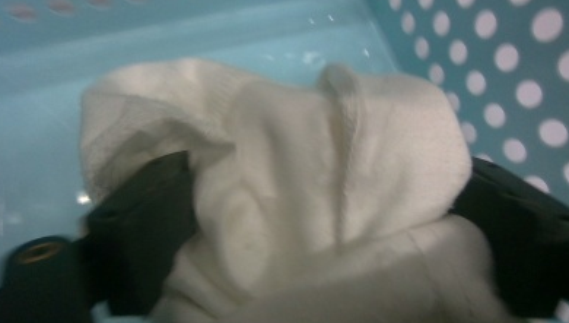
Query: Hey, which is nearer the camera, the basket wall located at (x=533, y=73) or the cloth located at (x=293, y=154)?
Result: the cloth
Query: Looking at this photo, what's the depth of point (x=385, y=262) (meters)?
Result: about 0.067 meters
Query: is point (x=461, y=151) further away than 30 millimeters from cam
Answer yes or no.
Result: yes
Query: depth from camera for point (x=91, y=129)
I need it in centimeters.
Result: about 8.5 centimeters
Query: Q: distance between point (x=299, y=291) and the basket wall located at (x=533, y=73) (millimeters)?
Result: about 104 millimeters
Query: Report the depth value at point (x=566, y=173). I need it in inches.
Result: about 4.0 inches
